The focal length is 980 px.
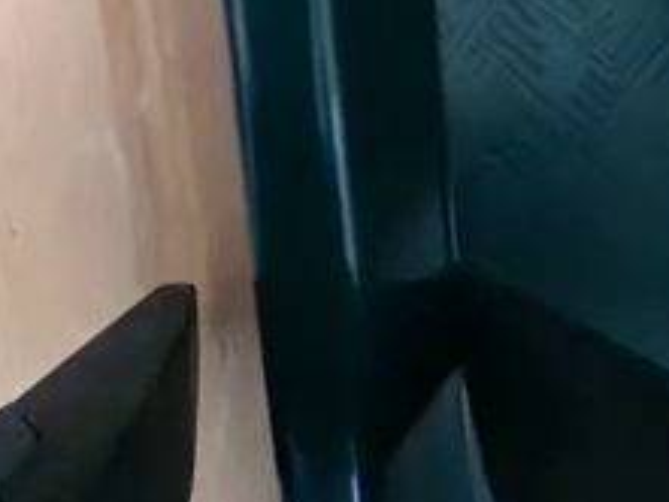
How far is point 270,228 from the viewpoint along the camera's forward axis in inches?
3.93

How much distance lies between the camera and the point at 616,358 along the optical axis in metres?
0.087

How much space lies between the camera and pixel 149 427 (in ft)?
0.254

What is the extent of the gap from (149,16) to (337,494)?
0.180 ft

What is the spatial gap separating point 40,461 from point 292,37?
49 millimetres

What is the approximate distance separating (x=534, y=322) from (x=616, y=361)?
0.011 meters

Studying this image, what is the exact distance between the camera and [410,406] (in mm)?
107

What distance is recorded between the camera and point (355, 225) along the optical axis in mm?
99

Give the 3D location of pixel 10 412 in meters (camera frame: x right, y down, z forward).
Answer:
(-0.024, 0.012, 0.072)

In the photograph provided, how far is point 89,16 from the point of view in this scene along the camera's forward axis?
103mm

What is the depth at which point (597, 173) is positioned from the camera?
109mm

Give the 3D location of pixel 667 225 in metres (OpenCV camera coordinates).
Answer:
(0.036, -0.003, 0.111)

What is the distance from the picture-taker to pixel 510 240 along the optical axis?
110 millimetres

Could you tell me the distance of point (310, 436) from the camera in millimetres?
105

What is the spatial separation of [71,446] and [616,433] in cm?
4.0

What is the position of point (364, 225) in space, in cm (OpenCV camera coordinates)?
(0.3, -0.3, 10.0)

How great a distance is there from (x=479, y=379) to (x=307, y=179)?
27 millimetres

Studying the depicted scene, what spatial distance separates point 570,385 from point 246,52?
1.70 inches
